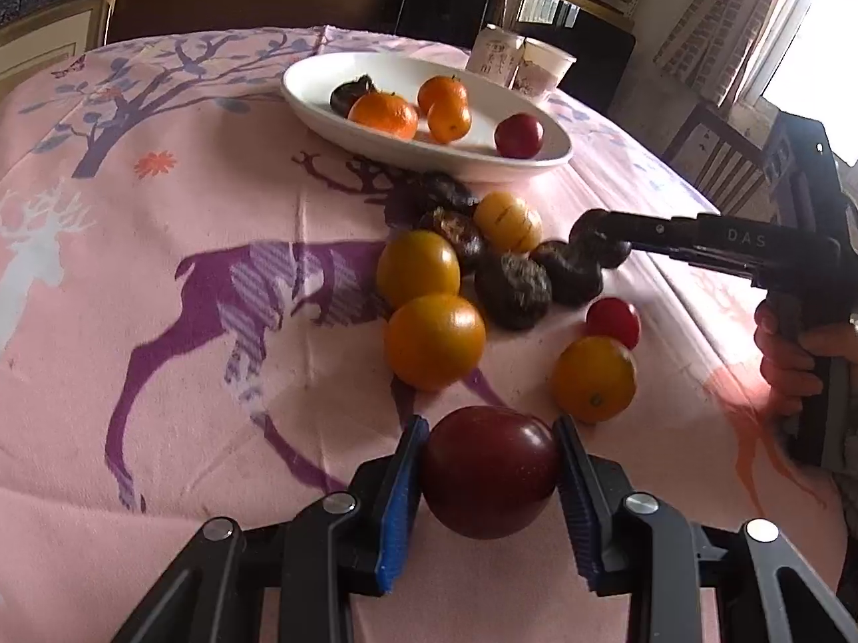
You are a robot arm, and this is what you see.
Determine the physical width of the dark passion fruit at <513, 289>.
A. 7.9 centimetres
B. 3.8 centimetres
B
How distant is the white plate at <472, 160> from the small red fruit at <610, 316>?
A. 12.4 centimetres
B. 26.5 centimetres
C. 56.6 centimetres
A
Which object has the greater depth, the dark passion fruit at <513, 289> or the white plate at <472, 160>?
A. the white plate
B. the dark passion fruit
A
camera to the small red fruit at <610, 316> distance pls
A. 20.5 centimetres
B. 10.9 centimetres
A
